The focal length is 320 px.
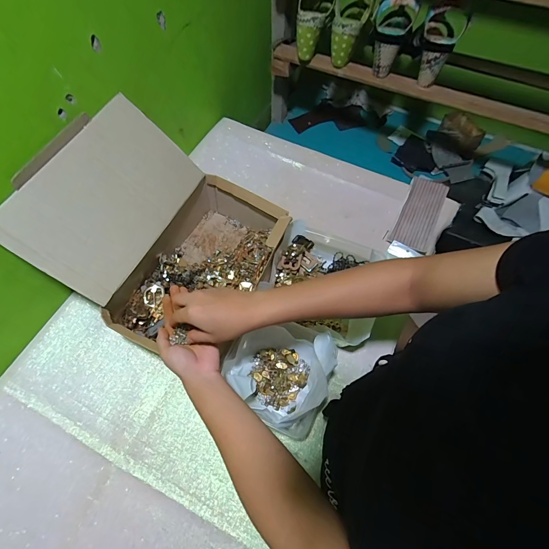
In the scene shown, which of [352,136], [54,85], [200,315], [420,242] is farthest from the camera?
[352,136]

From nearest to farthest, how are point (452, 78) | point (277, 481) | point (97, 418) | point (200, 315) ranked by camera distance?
point (277, 481)
point (200, 315)
point (97, 418)
point (452, 78)

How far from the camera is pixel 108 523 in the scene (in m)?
0.447

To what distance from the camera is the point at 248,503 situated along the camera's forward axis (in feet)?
1.023

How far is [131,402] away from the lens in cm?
52.6

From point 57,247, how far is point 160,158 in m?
0.237

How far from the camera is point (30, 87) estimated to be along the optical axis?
43.4 cm

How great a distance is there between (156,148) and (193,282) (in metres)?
0.251

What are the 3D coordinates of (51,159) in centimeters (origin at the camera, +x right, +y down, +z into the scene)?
(-34.0, -17.4, 47.8)

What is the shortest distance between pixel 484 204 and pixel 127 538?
1.064 metres

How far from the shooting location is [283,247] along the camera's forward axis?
637mm

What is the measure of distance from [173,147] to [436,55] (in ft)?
1.875

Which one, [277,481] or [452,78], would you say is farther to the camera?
[452,78]

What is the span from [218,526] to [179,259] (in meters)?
0.471

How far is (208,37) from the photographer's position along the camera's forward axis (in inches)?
28.37

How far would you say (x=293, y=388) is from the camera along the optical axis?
21.15 inches

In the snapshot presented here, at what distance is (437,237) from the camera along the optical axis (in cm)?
71.3

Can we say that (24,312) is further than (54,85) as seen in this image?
Yes

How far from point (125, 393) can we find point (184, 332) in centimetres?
19.5

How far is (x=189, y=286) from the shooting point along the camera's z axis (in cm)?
58.6

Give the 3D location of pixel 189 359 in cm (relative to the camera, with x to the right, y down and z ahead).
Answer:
(-11.5, 11.6, 41.9)

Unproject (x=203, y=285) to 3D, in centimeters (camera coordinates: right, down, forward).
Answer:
(-13.3, 2.2, 58.8)

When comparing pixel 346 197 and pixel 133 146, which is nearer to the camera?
pixel 133 146
